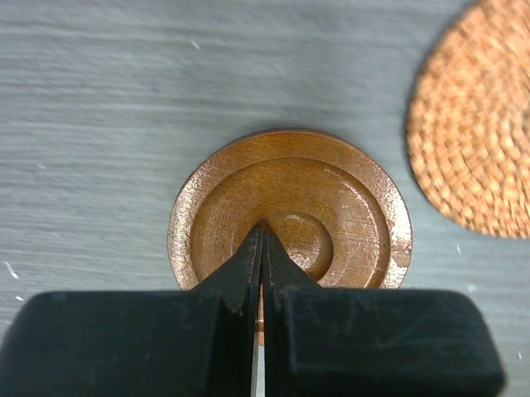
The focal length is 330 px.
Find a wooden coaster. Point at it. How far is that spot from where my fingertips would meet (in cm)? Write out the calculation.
Where the fingertips would meet: at (260, 236), depth ≈ 14.9 cm
Wooden coaster: at (337, 214), depth ≈ 14.1 cm
Forward = object depth − fingertip depth = 14.1 − 14.9 = -0.8 cm
Right of the fingertips ≈ 3.4 cm
Down from the fingertips ≈ -1.0 cm
Distance = √(forward² + right² + down²) = √((-0.8)² + 3.4² + (-1.0)²) = 3.6 cm
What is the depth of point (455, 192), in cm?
13.9
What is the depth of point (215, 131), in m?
0.140
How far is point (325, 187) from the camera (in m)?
0.138
